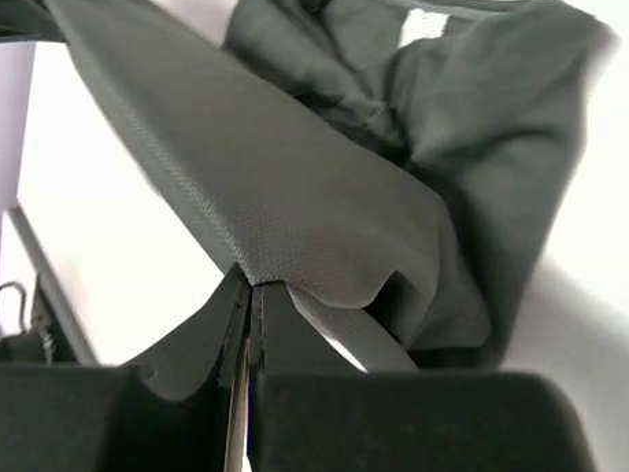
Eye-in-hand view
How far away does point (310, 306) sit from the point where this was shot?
~13.7 cm
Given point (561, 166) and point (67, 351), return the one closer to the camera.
point (561, 166)
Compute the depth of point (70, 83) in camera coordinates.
~62.4 cm
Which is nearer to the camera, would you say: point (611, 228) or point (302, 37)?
point (611, 228)
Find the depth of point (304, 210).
~15.9 cm
